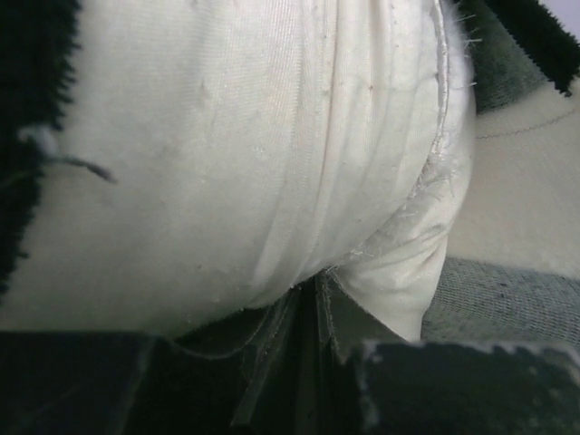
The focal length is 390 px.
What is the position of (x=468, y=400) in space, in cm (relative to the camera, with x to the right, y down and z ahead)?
(1.3, 1.3, 2.6)

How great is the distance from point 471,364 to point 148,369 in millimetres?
28

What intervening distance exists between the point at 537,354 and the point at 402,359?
0.01m

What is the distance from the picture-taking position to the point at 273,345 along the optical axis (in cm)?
8.0

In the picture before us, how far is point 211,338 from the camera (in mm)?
74

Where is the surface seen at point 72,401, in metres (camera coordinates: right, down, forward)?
(-0.016, 0.014, 0.029)

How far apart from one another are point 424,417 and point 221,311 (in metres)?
0.07

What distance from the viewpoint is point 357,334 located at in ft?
0.24

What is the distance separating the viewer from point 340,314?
3.41 inches

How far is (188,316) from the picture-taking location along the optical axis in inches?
3.35

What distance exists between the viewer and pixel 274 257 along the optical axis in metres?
0.09

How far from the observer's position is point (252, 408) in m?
0.06

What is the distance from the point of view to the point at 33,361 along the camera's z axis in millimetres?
31

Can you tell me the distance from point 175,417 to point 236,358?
0.62 inches

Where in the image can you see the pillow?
(235,154)

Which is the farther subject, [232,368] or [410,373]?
[232,368]
